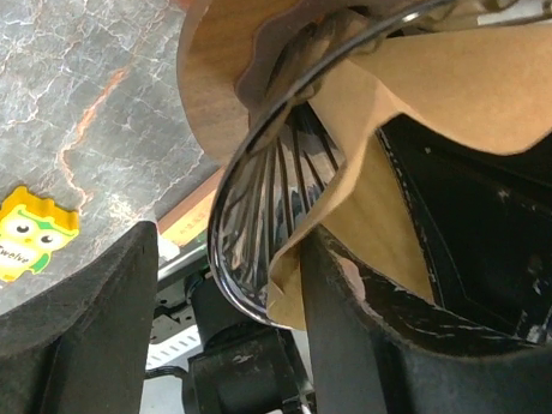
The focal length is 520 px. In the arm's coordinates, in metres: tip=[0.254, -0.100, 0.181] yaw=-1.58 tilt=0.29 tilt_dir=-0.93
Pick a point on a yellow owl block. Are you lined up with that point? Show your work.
Yellow owl block: at (15, 237)
Spot straight below the gripper: (204, 159)
Gap right in the image ≈ -0.109 m
Gap up in the image ≈ -0.149 m
Image right, in the arm's axes = (cos(yaw), sin(yaw)) = (cos(-1.58), sin(-1.58)) = (-0.009, -1.000)
Image up, in the arm's axes = (-sin(yaw), cos(yaw)) = (1.000, -0.009)
Move = gap right * image right + gap up * image up = -0.109 * (-0.009, -1.000) + (-0.149) * (1.000, -0.009) = (-0.148, 0.110) m
New position = tip + move = (0.254, -0.100) + (-0.148, 0.110) = (0.106, 0.010) m
Length of the move = sqrt((-0.148)^2 + 0.110^2) = 0.184 m
Lined up (within 0.02 m)? 0.184 >= 0.02, so no
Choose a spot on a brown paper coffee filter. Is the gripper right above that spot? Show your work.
Brown paper coffee filter: at (489, 84)
Spot straight below the gripper: (204, 159)
Gap right in the image ≈ 0.031 m
Gap up in the image ≈ 0.069 m
Image right, in the arm's axes = (cos(yaw), sin(yaw)) = (cos(-1.58), sin(-1.58)) = (-0.009, -1.000)
Image up, in the arm's axes = (-sin(yaw), cos(yaw)) = (1.000, -0.009)
Move = gap right * image right + gap up * image up = 0.031 * (-0.009, -1.000) + 0.069 * (1.000, -0.009) = (0.069, -0.032) m
New position = tip + move = (0.254, -0.100) + (0.069, -0.032) = (0.323, -0.132) m
Length of the move = sqrt(0.069^2 + (-0.032)^2) = 0.076 m
Lined up (within 0.02 m)? 0.076 >= 0.02, so no
